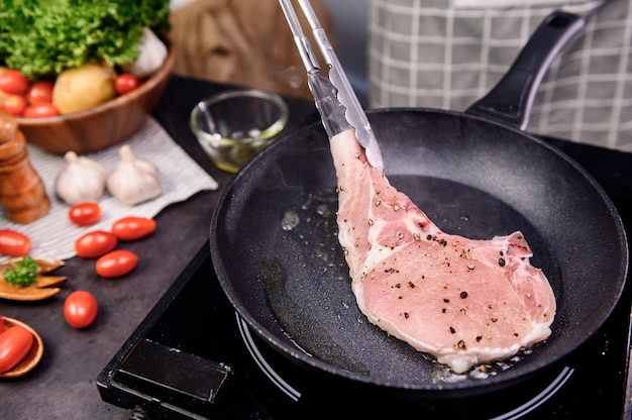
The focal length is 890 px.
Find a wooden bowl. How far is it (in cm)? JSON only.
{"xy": [99, 119], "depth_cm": 79.6}
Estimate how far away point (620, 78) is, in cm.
91.7
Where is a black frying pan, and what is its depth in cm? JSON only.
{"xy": [456, 199], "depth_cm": 73.5}
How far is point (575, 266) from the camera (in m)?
0.669
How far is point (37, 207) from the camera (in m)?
0.776
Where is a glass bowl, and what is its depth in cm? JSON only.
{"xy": [237, 125], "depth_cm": 85.9}
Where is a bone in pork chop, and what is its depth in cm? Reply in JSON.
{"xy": [435, 274], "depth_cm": 64.5}
